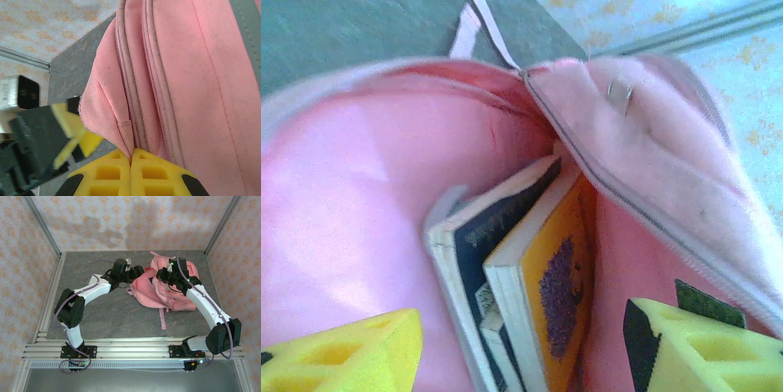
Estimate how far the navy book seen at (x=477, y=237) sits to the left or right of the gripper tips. Left 3.0 centimeters.
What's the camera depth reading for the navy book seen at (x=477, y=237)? 21.3 centimeters.
